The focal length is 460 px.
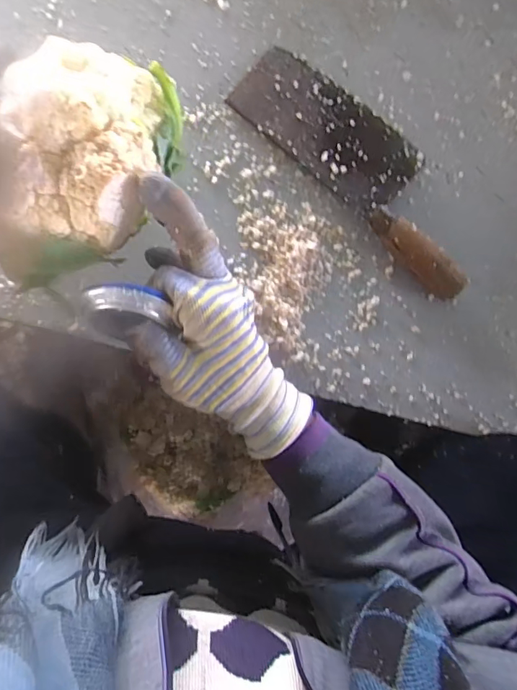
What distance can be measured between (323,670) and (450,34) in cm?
52.4

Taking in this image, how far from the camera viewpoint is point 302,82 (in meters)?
0.415

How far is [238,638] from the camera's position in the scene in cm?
24.5

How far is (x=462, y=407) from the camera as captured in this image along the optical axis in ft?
1.365

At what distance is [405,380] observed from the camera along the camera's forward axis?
412 millimetres

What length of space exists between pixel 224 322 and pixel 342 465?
0.119 metres

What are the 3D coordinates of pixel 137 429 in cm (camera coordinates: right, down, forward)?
(-17.1, 11.9, 65.4)

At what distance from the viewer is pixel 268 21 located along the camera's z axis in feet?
1.371

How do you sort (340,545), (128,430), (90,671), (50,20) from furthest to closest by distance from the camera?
(128,430) > (50,20) > (340,545) > (90,671)

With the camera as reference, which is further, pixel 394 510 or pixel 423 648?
pixel 394 510

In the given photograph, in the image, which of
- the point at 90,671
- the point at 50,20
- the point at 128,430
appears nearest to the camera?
the point at 90,671

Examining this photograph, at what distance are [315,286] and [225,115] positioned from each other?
0.556ft

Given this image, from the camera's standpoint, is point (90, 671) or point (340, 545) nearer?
point (90, 671)

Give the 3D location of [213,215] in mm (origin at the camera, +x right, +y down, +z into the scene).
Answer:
(-39, -112, 399)

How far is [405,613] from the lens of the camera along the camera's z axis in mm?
208

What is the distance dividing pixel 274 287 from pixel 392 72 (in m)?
0.235

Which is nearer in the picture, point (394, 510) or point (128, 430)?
point (394, 510)

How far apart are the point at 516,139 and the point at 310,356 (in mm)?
292

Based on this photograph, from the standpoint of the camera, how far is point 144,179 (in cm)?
25.4

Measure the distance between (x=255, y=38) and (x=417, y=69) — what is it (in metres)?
0.154

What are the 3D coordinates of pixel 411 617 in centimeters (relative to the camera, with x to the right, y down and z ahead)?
(6.8, 12.0, 20.4)

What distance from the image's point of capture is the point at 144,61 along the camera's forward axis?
400mm

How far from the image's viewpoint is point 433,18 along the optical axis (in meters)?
0.438
